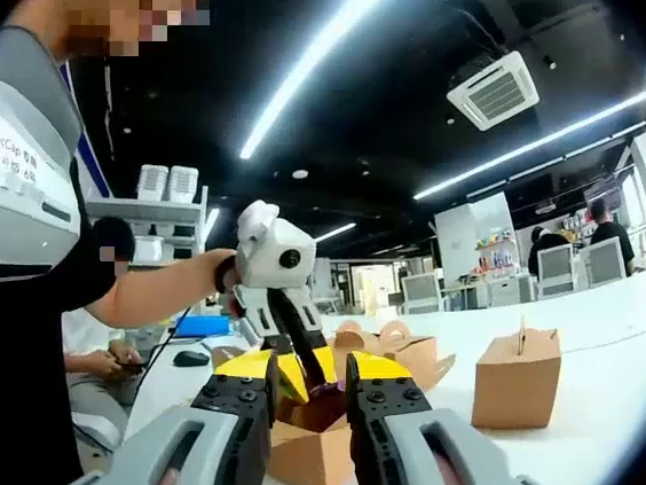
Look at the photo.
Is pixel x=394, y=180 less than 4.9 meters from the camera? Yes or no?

Yes

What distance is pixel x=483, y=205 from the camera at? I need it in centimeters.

346.3 centimeters

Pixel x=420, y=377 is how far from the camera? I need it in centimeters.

30.0 centimeters

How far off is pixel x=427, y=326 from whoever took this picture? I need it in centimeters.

82.7 centimeters

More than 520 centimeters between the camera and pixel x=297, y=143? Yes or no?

No

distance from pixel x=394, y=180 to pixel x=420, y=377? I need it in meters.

3.877 meters

